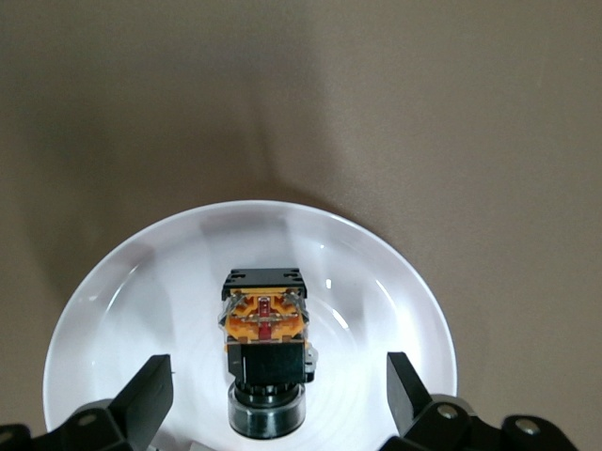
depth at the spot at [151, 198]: 6.4 inches.
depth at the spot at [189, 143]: 6.3 inches.
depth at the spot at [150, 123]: 6.2 inches.
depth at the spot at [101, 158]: 6.3 inches.
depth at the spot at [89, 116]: 6.1 inches.
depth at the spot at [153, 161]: 6.3 inches.
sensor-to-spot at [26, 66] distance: 5.9 inches.
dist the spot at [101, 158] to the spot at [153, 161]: 0.9 inches.
